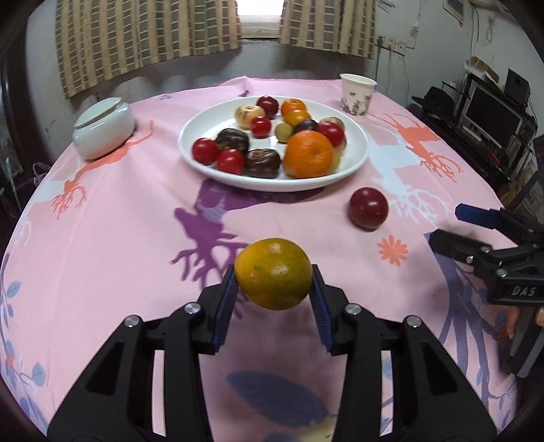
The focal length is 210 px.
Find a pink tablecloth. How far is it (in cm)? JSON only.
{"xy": [135, 238], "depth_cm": 17.5}
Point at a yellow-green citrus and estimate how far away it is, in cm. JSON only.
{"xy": [272, 273], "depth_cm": 9.3}
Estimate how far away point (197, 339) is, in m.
0.06
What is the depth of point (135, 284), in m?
0.14
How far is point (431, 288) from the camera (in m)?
0.15
